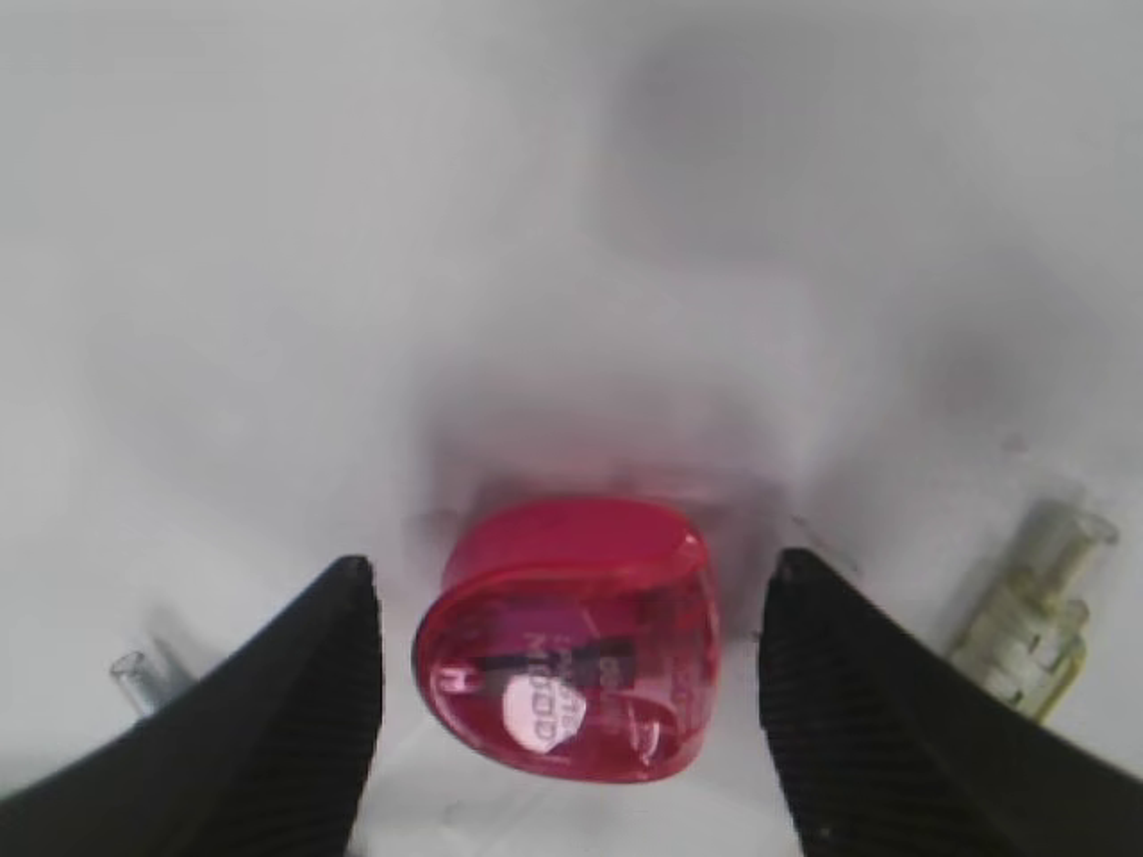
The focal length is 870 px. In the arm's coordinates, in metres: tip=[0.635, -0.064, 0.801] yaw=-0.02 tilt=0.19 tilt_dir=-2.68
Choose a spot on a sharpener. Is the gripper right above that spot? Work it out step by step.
Sharpener: pixel (572, 645)
Where the gripper would land: (566, 579)
Gap right in the image: about 0.002 m
Gap up in the image: about -0.002 m
Image right, in the arm's axes = (cos(yaw), sin(yaw)) = (cos(-0.02), sin(-0.02)) = (1.000, -0.020)
Image up, in the arm's axes = (-sin(yaw), cos(yaw)) = (0.020, 1.000)
Move = gap right * image right + gap up * image up = 0.002 * (1.000, -0.020) + (-0.002) * (0.020, 1.000) = (0.002, -0.002) m
New position = tip + move = (0.635, -0.064) + (0.002, -0.002) = (0.637, -0.066) m
Length of the move = sqrt(0.002^2 + (-0.002)^2) = 0.003 m
Lined up (within 0.02 m)? 0.003 < 0.02, so yes
